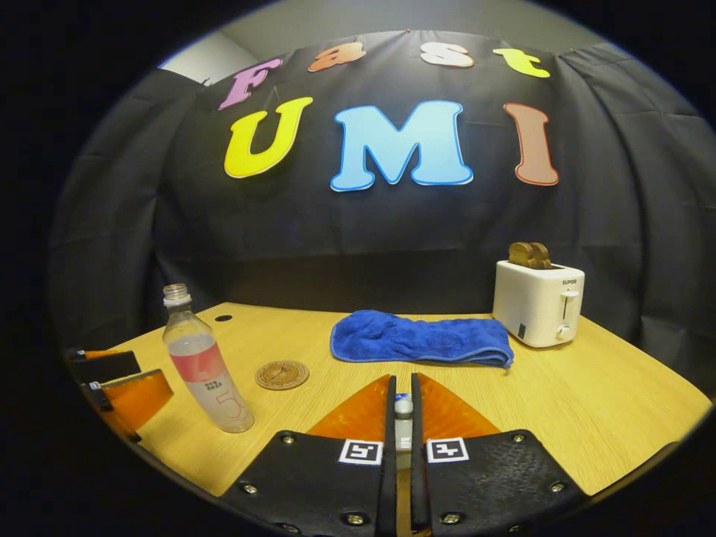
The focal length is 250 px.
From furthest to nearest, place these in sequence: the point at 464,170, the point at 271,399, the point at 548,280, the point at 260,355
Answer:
the point at 464,170
the point at 260,355
the point at 548,280
the point at 271,399

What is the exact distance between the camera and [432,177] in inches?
20.38

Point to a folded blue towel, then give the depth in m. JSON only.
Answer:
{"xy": [421, 339], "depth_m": 0.394}

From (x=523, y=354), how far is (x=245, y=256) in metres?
0.771

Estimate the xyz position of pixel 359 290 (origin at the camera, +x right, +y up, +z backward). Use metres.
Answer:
(0.004, -0.065, -0.617)

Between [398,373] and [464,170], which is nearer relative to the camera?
[398,373]

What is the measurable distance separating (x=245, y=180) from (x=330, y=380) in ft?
2.215

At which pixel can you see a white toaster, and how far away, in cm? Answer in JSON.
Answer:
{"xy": [538, 302], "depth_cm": 31.3}

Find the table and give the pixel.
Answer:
(594, 402)

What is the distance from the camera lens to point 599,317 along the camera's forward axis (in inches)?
15.01

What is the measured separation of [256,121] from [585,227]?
43.15 inches

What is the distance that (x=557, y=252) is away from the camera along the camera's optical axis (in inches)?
18.37

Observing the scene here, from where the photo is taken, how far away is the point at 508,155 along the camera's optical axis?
1.518ft

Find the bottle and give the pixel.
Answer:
(208,371)

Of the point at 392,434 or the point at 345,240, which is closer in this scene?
the point at 392,434

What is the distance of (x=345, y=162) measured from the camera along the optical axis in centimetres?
56.9

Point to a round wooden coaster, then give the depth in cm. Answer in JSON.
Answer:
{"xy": [282, 374], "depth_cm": 33.4}

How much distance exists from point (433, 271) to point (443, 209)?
17.5 centimetres

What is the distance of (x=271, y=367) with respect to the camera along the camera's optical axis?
0.356 m

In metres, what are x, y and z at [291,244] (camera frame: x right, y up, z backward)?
(-0.187, 0.076, -0.640)

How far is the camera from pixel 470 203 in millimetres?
509

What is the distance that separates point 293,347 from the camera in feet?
1.470
